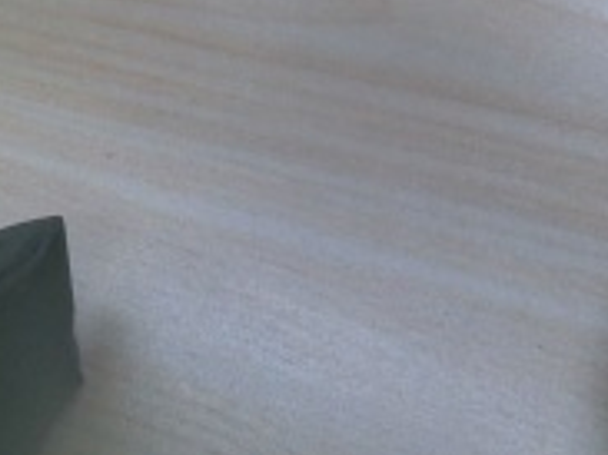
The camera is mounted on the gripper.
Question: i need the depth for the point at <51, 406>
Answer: Approximately 9.1 centimetres.

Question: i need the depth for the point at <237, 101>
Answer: Approximately 15.5 centimetres.

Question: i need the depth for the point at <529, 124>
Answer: Approximately 15.0 centimetres.

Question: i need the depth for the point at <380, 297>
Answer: Approximately 13.3 centimetres.

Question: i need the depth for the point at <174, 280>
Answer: Approximately 13.6 centimetres.

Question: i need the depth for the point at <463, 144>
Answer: Approximately 14.8 centimetres.

